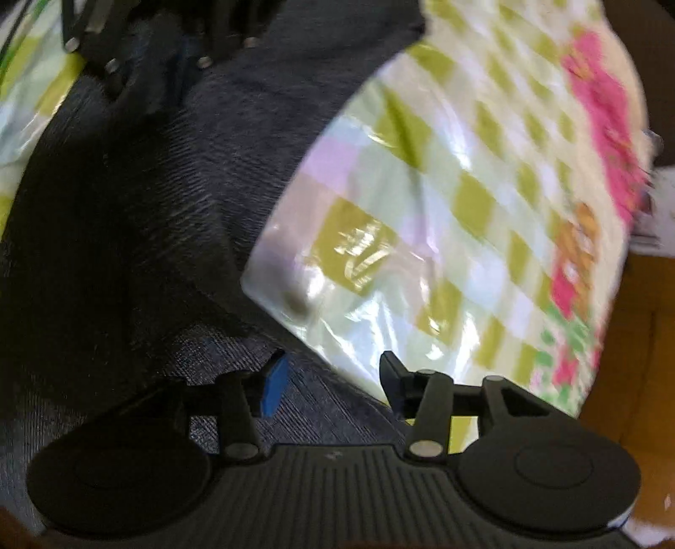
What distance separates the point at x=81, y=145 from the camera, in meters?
Approximately 0.124 meters.
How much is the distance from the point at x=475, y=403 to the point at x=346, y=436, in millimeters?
Roughly 169 millimeters in a straight line.
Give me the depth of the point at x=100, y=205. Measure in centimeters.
It's 14.1 centimeters away.
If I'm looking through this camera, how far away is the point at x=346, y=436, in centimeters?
Depth: 22.5 centimeters.
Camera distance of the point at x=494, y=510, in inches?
Looks like 1.5 inches.
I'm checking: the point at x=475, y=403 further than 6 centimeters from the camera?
yes
